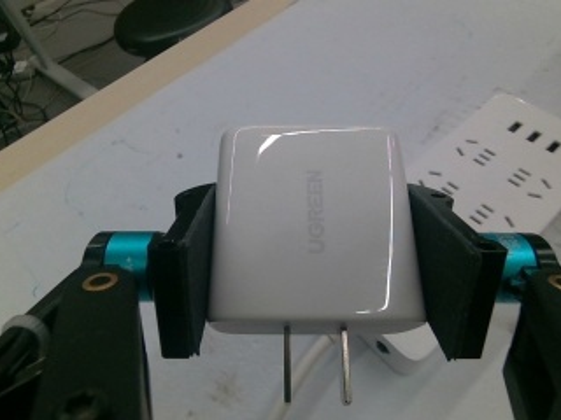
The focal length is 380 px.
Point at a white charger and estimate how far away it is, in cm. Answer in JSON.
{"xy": [318, 272], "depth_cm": 8.9}
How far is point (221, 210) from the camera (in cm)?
9.8
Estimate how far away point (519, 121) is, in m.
0.278
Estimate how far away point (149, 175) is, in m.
0.320
